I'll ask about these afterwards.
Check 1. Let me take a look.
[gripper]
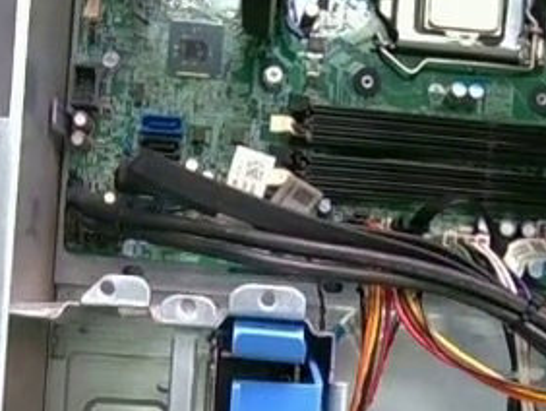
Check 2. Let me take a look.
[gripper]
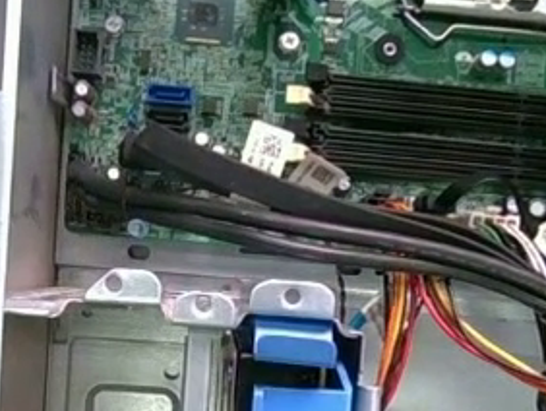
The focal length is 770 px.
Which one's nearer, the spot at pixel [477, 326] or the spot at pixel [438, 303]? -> The spot at pixel [438, 303].
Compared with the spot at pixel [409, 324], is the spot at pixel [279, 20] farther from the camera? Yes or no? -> Yes.
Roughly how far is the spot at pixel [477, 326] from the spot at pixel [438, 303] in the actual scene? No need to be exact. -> 9 centimeters.
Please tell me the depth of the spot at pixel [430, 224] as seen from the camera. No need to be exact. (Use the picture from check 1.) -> 30 centimeters.
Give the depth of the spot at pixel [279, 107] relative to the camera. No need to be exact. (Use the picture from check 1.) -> 32 centimeters.
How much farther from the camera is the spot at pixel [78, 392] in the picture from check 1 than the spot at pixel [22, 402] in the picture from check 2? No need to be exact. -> 5 centimeters.
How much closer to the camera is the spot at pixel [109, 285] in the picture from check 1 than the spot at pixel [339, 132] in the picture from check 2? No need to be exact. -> 13 centimeters.
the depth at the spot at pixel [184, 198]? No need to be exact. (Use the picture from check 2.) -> 24 centimeters.
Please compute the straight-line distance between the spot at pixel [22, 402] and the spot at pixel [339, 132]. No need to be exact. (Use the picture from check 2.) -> 15 centimeters.
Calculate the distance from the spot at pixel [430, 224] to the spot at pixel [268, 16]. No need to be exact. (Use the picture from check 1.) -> 10 centimeters.
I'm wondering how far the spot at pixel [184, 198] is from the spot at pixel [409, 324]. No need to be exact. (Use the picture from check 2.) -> 8 centimeters.
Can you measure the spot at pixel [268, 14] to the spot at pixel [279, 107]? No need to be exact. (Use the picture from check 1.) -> 5 centimeters.
